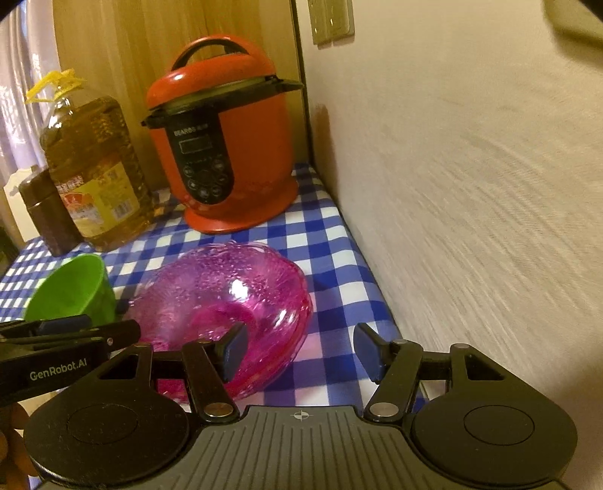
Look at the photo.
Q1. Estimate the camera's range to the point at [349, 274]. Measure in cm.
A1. 31.5

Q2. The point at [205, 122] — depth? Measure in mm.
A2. 295

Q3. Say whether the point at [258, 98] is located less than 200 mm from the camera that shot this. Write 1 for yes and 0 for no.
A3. 0

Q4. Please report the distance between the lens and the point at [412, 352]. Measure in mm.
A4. 85

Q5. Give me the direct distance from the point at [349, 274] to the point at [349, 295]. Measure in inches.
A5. 1.2

